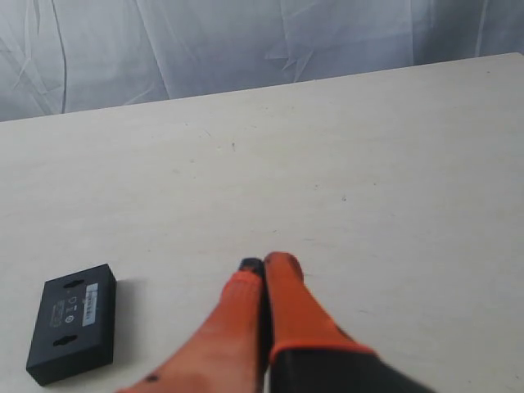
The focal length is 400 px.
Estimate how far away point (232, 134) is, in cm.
55.2
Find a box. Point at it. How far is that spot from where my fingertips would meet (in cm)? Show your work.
Where the fingertips would meet: pixel (266, 292), depth ≈ 12.0 cm
Box: pixel (72, 323), depth ≈ 30.0 cm
Ahead = object depth − fingertip depth = 30.0 − 12.0 = 18.0 cm
Right of the fingertips ≈ -14.1 cm
Down from the fingertips ≈ 7.3 cm
Straight-line distance = √(ahead² + right² + down²) = √(18.0² + (-14.1)² + 7.3²) = 24.0 cm
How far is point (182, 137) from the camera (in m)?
0.568
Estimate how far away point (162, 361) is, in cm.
29.4
